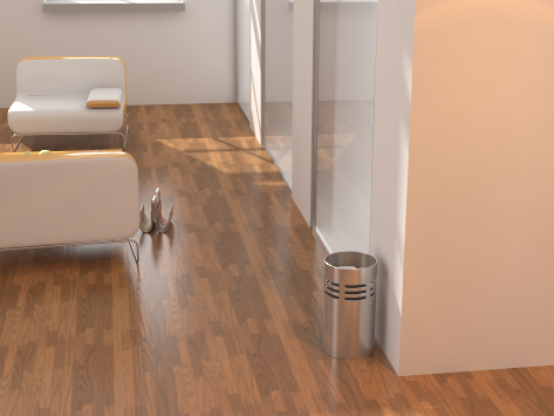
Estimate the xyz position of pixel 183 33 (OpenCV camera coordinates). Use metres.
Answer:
(-0.92, -1.71, 10.23)

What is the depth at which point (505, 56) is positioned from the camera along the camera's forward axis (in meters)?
4.30

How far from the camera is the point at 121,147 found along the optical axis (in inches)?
343

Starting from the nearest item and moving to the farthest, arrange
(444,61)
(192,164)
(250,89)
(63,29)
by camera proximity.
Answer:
(444,61)
(192,164)
(250,89)
(63,29)

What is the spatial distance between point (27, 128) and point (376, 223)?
4313mm

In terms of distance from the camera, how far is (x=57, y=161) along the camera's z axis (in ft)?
18.8

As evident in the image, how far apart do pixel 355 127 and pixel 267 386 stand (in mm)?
1524

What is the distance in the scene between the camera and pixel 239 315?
532 cm

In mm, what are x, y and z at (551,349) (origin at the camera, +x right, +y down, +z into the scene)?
(1266, 655, 4756)

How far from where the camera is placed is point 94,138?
8.99 m

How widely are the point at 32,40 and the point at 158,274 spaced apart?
4891 millimetres

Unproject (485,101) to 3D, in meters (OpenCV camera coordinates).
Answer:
(0.88, -0.45, 4.35)

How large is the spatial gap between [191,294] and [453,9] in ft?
7.28

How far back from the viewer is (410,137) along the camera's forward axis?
14.2 feet

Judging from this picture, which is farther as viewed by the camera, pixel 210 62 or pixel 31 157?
pixel 210 62

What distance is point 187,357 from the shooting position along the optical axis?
4850mm

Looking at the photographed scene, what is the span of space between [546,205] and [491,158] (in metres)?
0.35

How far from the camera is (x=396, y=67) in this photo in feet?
14.7

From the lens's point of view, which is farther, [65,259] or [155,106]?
[155,106]

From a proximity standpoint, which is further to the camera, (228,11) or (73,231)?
(228,11)

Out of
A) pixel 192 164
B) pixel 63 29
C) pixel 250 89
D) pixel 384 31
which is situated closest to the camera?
pixel 384 31

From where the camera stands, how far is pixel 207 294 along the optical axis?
5597mm

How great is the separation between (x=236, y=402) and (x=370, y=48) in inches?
71.3
